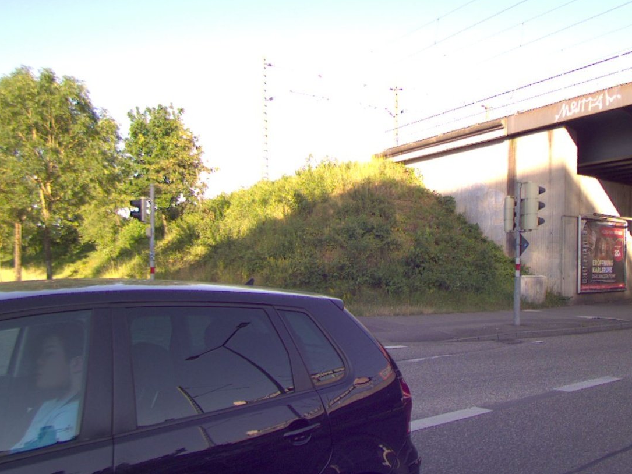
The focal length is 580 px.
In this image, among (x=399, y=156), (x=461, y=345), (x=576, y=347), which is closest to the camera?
(x=576, y=347)

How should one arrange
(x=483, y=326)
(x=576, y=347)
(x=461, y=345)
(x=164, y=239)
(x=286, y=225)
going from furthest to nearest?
(x=164, y=239) > (x=286, y=225) > (x=483, y=326) > (x=461, y=345) > (x=576, y=347)

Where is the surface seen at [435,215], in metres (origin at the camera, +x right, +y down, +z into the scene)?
(5.00, -0.86, 23.64)

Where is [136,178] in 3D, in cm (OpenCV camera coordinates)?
(-1235, -387, 4160)

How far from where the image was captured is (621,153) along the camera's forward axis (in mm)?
19725

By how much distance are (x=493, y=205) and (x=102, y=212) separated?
42.7m

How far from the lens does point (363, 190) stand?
77.9ft

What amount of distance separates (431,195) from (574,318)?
11.1 meters

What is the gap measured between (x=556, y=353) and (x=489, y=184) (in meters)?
13.7

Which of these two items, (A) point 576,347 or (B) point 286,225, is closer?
(A) point 576,347

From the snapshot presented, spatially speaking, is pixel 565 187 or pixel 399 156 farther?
pixel 399 156

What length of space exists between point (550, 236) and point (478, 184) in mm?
4213

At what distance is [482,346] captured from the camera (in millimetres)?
11357

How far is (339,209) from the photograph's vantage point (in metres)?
23.4

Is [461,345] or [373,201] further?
[373,201]

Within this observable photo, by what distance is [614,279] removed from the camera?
70.6 feet

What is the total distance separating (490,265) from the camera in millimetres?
20633

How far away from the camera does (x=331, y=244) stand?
2086cm

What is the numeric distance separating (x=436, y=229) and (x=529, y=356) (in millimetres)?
13046

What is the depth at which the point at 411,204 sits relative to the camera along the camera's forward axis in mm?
24087

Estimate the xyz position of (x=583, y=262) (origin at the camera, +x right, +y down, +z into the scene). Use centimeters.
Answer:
(966, 89, 2008)

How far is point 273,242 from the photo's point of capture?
72.0ft

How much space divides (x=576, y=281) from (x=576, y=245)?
124cm
